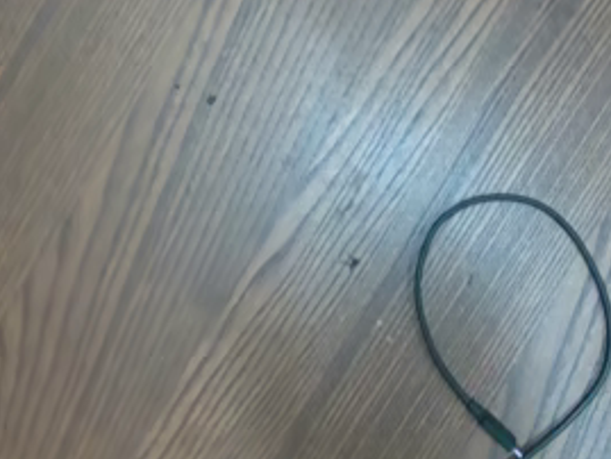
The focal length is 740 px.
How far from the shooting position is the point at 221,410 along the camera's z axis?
0.454 meters

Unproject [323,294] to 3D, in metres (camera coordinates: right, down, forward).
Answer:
(0.011, 0.038, 0.448)

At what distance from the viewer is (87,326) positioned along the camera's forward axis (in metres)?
0.467

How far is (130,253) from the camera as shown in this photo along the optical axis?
0.466 m

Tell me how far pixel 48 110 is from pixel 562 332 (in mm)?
347

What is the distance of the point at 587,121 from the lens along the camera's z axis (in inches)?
17.00

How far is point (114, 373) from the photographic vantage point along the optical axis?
464 millimetres

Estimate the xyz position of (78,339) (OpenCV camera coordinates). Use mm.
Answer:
(-143, 69, 468)

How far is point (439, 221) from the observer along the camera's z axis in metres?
0.439

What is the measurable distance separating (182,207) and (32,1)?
175mm

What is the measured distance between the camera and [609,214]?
428 mm

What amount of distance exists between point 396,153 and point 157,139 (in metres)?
0.151

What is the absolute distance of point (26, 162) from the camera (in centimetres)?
47.8

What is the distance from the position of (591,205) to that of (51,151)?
0.337 metres

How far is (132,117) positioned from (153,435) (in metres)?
0.199

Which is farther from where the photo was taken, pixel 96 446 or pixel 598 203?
pixel 96 446

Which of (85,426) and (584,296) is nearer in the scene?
(584,296)

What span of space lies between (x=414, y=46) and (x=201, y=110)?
0.455 ft

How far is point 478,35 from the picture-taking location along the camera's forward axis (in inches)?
17.42

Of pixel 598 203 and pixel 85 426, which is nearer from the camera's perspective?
pixel 598 203

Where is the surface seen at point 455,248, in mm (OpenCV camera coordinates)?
(88, 11, 439)
